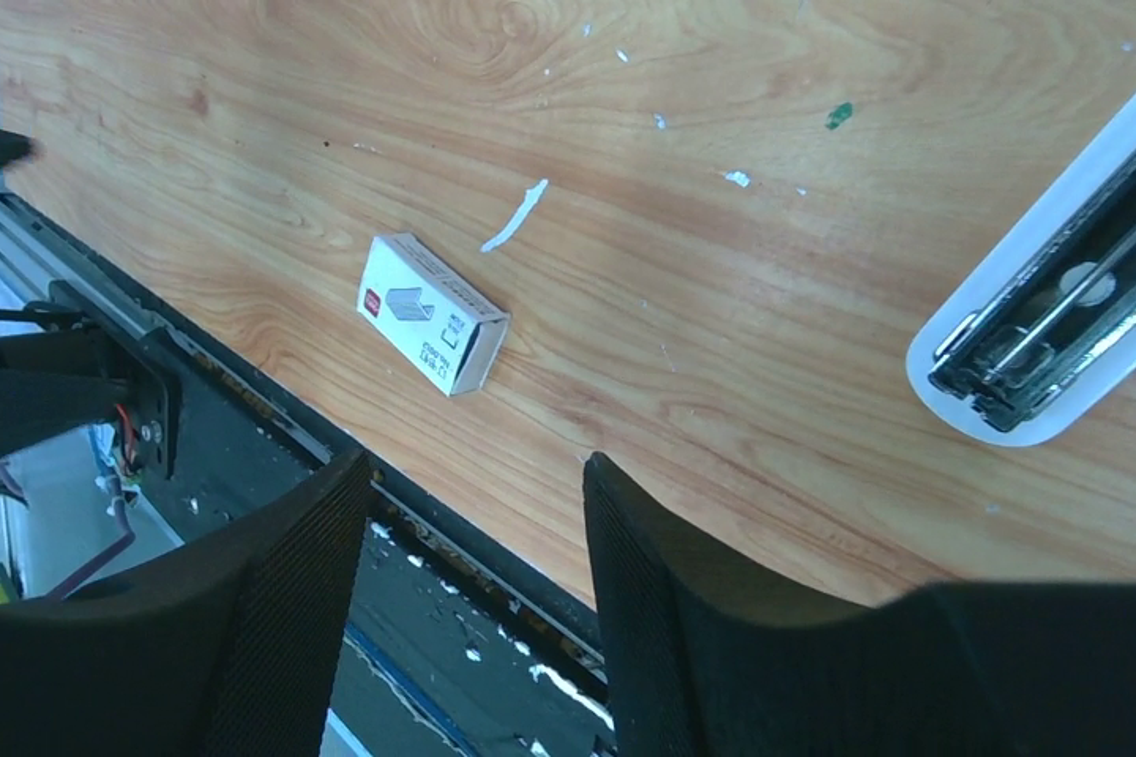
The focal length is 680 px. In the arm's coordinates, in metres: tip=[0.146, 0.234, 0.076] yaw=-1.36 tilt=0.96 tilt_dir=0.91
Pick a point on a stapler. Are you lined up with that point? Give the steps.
Stapler: pixel (1046, 308)
Spot straight below the gripper: (631, 412)
Error right in the picture ≈ 0.093 m
Error up in the picture ≈ 0.037 m
Picture right, in the arm's axes = (cos(yaw), sin(yaw)) = (cos(-1.36), sin(-1.36)) = (0.209, -0.978)
Picture up, in the arm's axes = (-sin(yaw), cos(yaw)) = (0.978, 0.209)
Move = error right · picture right + error up · picture up = 0.093 · (0.209, -0.978) + 0.037 · (0.978, 0.209) = (0.056, -0.083) m
Target = tip + move = (0.146, 0.234) + (0.056, -0.083) = (0.202, 0.151) m
Length of the move = √(0.056² + (-0.083)²) = 0.100 m
Lined up (within 0.02 m)? 0.100 ≥ 0.02, so no
